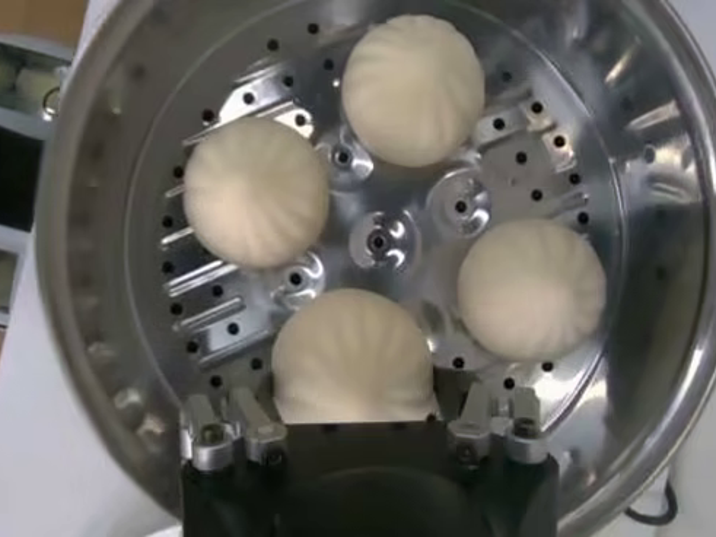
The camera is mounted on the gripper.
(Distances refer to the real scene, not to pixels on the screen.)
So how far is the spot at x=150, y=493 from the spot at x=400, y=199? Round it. 7 inches
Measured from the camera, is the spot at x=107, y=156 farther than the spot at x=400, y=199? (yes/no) no
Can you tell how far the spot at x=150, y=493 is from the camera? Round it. 8 inches
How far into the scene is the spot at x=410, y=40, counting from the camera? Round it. 9 inches
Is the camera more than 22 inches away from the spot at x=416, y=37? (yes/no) no
